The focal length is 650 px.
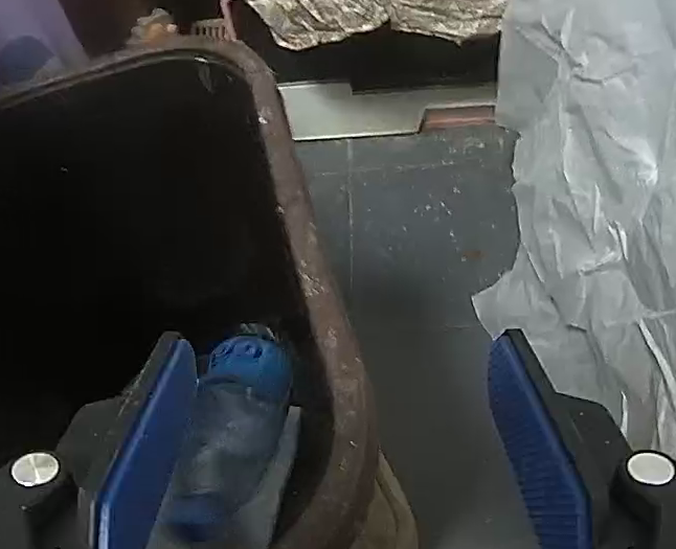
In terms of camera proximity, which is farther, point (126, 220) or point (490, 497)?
point (490, 497)

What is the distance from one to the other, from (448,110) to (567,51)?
0.488 m

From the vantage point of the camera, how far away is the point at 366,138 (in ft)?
3.422

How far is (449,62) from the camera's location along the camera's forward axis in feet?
2.910

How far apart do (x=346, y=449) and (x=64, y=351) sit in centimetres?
29.5

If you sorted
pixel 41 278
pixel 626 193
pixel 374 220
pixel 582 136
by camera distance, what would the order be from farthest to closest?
1. pixel 374 220
2. pixel 582 136
3. pixel 626 193
4. pixel 41 278

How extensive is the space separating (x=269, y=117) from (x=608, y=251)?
338 mm

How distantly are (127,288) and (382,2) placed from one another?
458 millimetres

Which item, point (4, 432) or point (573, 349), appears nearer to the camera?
point (4, 432)

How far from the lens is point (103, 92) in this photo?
0.345 meters

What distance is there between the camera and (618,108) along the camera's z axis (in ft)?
1.408

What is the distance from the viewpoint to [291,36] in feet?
2.494

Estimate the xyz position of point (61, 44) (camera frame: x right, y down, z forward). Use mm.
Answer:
(-206, -164, 421)

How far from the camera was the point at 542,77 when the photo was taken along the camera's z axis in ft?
1.996

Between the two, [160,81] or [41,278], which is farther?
[41,278]

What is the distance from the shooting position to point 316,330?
223 mm

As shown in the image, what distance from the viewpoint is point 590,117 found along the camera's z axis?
1.552 ft

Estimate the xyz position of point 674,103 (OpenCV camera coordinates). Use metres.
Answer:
(0.211, -0.101, 0.352)

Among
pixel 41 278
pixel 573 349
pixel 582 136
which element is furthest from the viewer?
pixel 573 349

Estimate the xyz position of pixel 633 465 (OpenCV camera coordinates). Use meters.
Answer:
(0.039, 0.027, 0.078)

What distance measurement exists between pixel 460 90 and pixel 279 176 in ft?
2.466

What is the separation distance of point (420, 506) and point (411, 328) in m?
0.242

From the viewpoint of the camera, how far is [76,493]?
7.8cm
